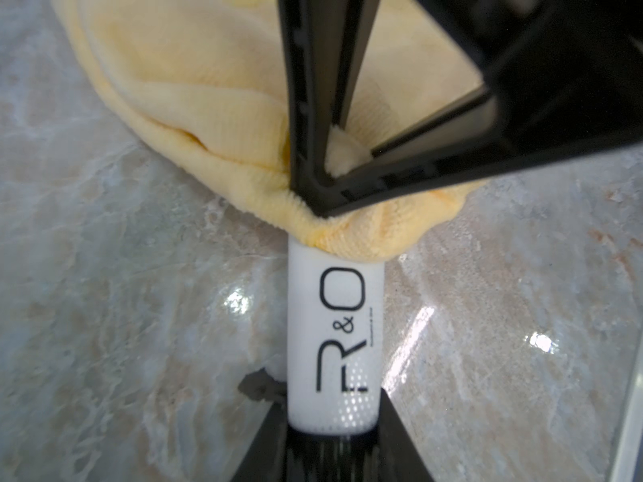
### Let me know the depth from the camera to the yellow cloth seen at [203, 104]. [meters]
Its depth is about 0.089 meters.

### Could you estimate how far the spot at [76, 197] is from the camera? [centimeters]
Around 10.7 centimeters.

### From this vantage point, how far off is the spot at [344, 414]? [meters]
Approximately 0.073 meters.

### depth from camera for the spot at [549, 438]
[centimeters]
Close to 11.0 centimeters.

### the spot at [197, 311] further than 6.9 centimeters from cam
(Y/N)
Y

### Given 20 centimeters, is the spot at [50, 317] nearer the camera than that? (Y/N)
Y

